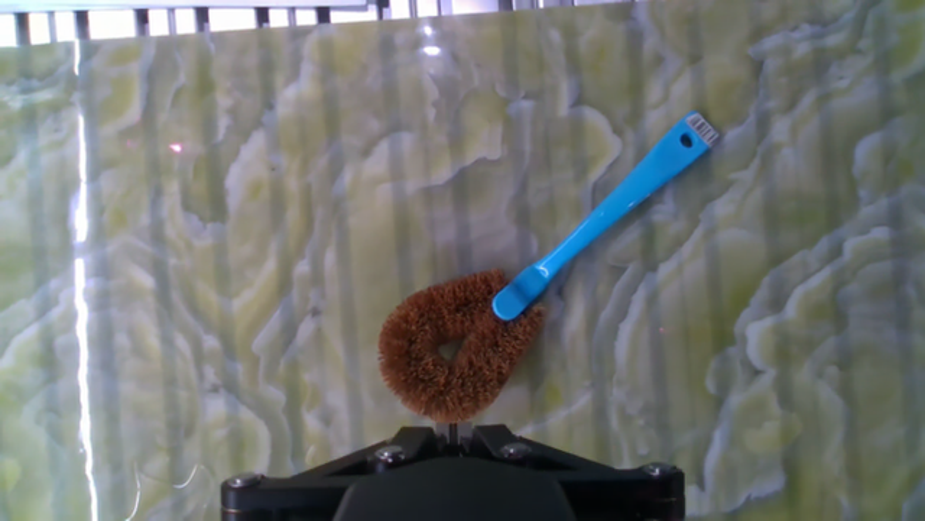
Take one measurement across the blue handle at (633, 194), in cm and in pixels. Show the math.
Actual span ≈ 13.9 cm
Edges: (550, 277), (706, 122)
Apparent span = √((706 - 550)² + (277 - 122)²) = 220 px
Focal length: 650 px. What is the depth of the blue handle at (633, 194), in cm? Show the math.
Depth = focal length · actual span / apparent span = 650 · 13.9 / 220 = 41.1 cm
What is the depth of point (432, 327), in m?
0.385
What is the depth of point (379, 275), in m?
0.429
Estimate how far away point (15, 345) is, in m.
0.432
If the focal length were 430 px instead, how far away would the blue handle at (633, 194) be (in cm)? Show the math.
Depth = focal length · actual span / apparent span = 430 · 13.9 / 220 = 27.2 cm
